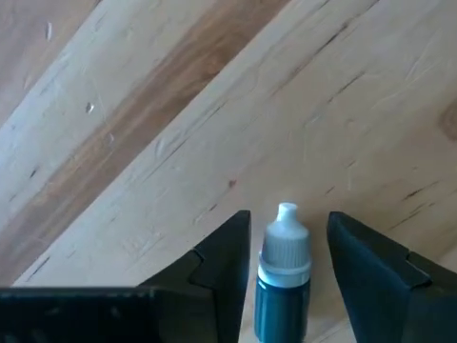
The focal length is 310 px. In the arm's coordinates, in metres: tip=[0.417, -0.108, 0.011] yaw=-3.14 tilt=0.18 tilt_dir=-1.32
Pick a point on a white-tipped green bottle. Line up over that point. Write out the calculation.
White-tipped green bottle: at (286, 260)
Spot straight below the gripper: (296, 227)
Offset right in the image ≈ -0.004 m
Offset up in the image ≈ -0.007 m
Image right, in the arm's axes = (cos(yaw), sin(yaw)) = (cos(-3.14), sin(-3.14)) = (-1.000, -0.002)
Image up, in the arm's axes = (-sin(yaw), cos(yaw)) = (0.002, -1.000)
Move = offset right · image right + offset up · image up = -0.004 · (-1.000, -0.002) + (-0.007) · (0.002, -1.000) = (0.004, 0.007) m
Target = tip + move = (0.417, -0.108) + (0.004, 0.007) = (0.421, -0.101) m
Distance to move = √(0.004² + 0.007²) = 0.008 m
Lined up before moving (within 0.02 m)? 0.008 < 0.02, so yes
